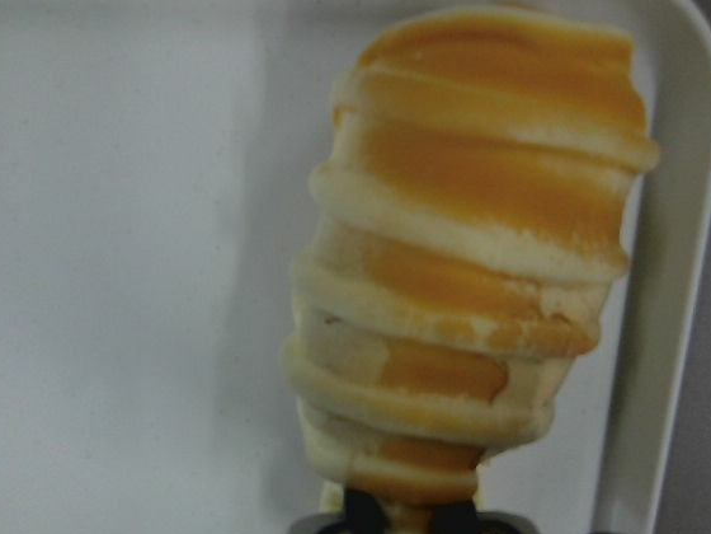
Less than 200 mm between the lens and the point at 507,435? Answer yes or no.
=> Yes
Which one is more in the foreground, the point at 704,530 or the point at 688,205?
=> The point at 688,205
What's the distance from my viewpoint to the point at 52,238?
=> 150 mm
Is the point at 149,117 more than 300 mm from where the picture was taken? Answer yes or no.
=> No
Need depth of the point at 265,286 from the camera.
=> 152 mm
